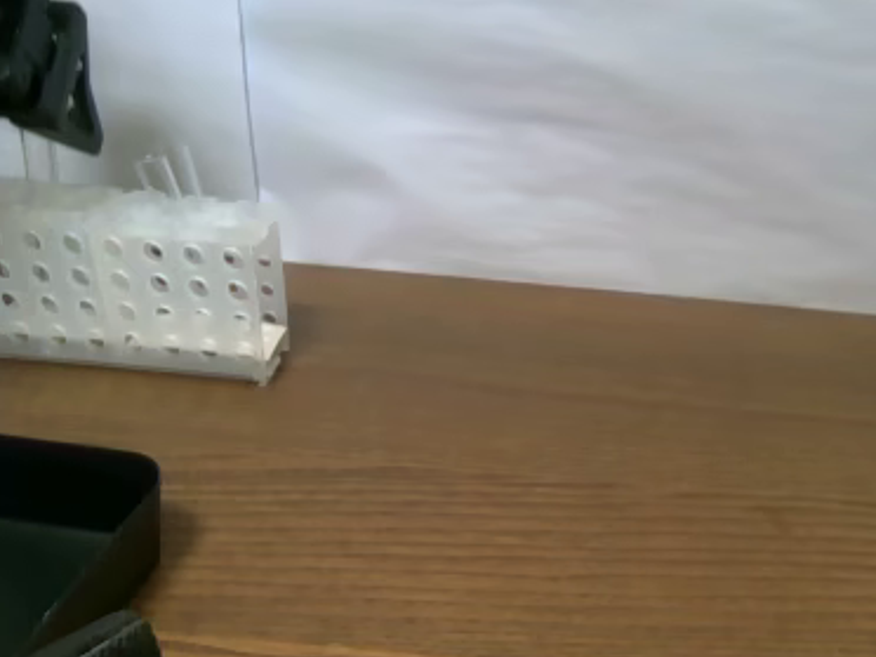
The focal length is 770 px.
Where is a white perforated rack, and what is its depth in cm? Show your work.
Position in the image: (104, 276)
Edge pixels: (98, 364), (113, 188)
Apparent size = sqrt((113 - 98)**2 + (364 - 188)**2) = 177 px
Physical size ~ 10.3 cm
Depth = focal length * physical size / apparent size = 770 * 10.3 / 177 = 44.8 cm
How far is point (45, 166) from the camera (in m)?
0.59
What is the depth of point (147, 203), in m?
0.44
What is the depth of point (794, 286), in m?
0.63
